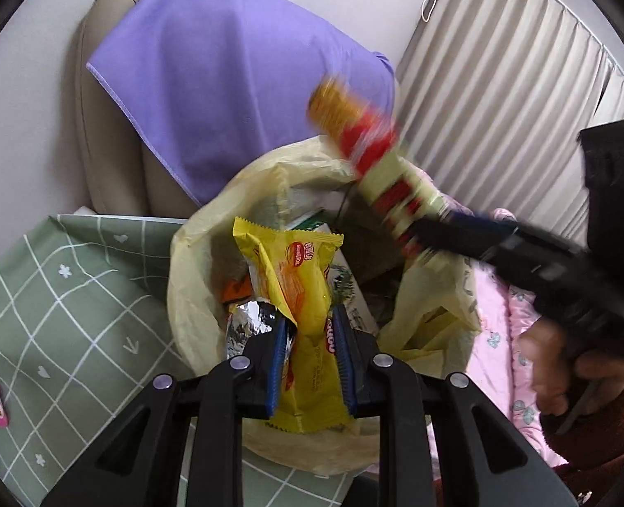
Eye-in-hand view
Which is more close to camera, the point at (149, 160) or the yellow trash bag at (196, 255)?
yellow trash bag at (196, 255)
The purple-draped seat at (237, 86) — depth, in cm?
16.8
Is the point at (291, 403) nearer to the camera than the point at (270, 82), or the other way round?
point at (291, 403)
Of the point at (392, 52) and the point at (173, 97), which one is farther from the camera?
point at (392, 52)
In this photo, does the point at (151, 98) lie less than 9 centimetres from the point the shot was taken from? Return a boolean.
False
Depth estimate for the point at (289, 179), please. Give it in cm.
19.2
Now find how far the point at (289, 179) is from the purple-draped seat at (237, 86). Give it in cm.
9.3
